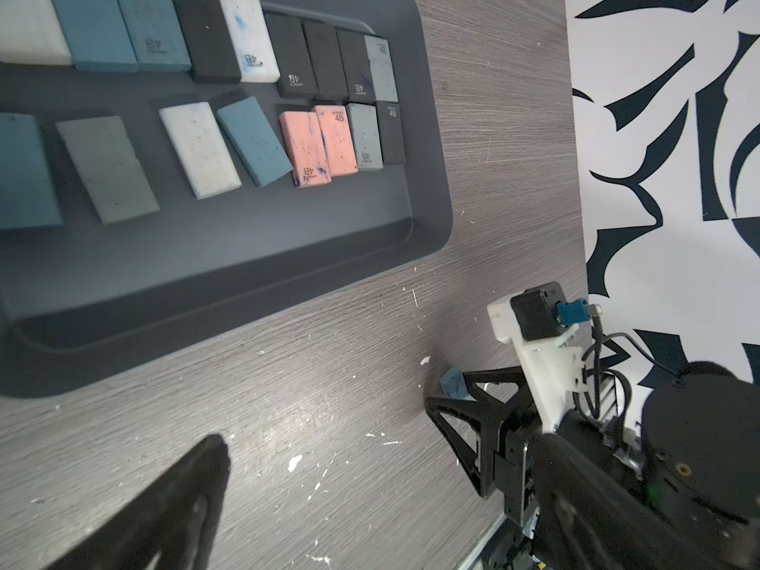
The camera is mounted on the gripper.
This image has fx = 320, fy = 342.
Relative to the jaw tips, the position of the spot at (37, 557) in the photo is lower.
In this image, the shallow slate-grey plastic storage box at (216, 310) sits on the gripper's left.
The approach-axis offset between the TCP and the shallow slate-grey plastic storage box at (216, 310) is 9.6 centimeters.
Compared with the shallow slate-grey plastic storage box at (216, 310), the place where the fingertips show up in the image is lower.
